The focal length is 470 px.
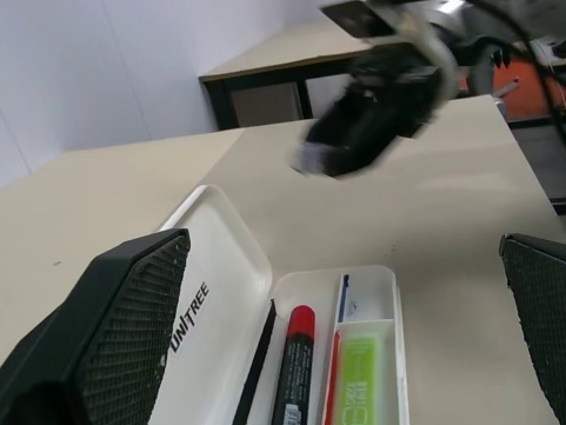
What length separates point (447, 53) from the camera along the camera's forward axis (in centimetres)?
27.4

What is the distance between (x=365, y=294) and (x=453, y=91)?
144 millimetres

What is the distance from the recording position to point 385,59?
28.1 centimetres

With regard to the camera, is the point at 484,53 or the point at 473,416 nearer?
the point at 473,416

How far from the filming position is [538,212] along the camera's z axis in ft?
1.20

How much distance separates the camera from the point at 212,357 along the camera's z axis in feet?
0.82

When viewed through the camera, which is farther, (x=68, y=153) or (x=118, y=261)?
(x=68, y=153)

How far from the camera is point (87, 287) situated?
7.2cm

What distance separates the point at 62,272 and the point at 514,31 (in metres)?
0.44

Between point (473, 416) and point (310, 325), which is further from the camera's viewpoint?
point (310, 325)

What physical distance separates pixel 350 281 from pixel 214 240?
0.332ft

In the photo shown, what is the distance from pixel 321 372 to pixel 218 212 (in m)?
0.12

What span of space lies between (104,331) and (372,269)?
0.28 metres

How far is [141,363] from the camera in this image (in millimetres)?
77

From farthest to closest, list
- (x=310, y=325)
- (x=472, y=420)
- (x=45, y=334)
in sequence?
1. (x=310, y=325)
2. (x=472, y=420)
3. (x=45, y=334)

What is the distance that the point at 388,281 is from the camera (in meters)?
0.32

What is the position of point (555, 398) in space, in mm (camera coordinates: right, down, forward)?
(48, 33, 78)

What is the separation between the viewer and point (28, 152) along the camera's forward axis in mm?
800

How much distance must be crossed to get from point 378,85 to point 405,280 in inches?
5.36

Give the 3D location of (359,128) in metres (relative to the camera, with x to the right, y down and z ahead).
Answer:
(0.047, -0.052, 0.288)

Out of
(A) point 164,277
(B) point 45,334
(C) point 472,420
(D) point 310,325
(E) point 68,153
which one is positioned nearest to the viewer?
(B) point 45,334

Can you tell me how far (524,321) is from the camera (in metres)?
0.09

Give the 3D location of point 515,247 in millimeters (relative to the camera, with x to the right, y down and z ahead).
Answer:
(50, 8, 96)
